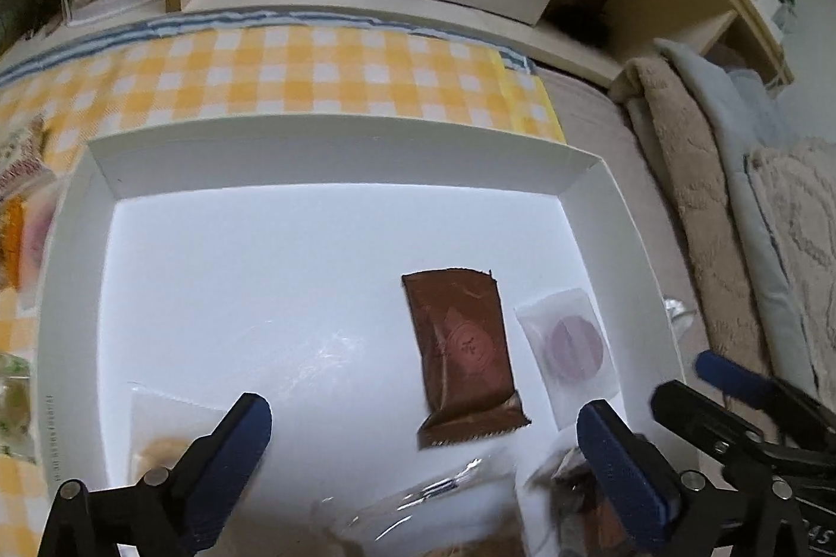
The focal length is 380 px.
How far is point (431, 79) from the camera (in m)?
0.233
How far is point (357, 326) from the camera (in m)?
0.169
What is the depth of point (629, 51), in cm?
46.9
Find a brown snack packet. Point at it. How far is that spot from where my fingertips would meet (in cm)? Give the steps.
Where the fingertips would meet: pixel (422, 393), depth ≈ 13.1 cm
Brown snack packet: pixel (473, 397), depth ≈ 16.6 cm
Forward = object depth - fingertip depth = 16.6 - 13.1 = 3.5 cm
Right of the fingertips ≈ 2.3 cm
Down from the fingertips ≈ 1.2 cm
Total distance = sqrt(forward^2 + right^2 + down^2) = sqrt(3.5^2 + 2.3^2 + 1.2^2) = 4.4 cm
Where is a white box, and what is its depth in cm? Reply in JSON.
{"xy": [225, 258], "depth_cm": 15.8}
